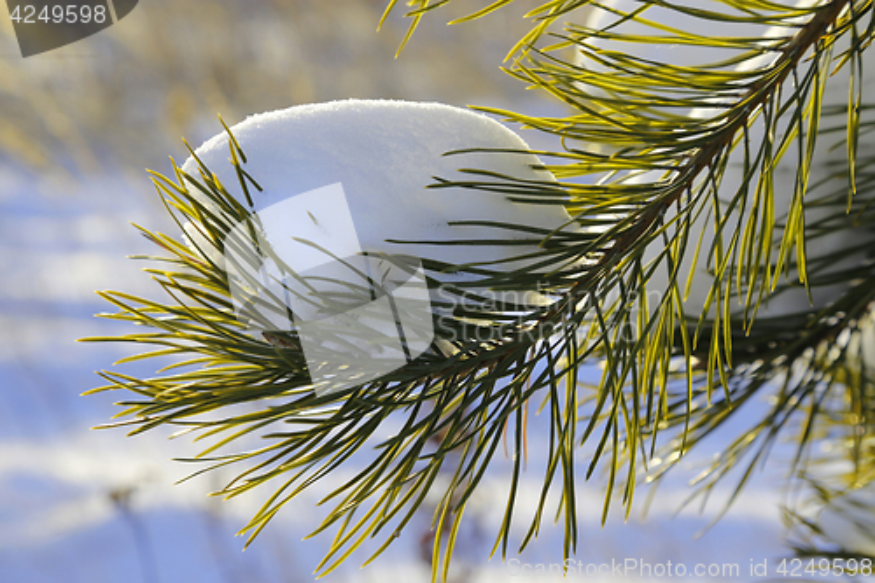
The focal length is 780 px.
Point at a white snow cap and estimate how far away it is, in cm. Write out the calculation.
Pixel: (392, 174)
Endpoints: (196, 149), (564, 209)
Apparent span = √((564 − 196)² + (209 − 149)²) = 373 px
Real span ≈ 10.0 cm
Depth = focal length × real span / apparent span = 780 × 10.0 / 373 = 20.9 cm
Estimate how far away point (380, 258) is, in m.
0.203
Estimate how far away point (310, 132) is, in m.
0.209
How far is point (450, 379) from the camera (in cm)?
22.1
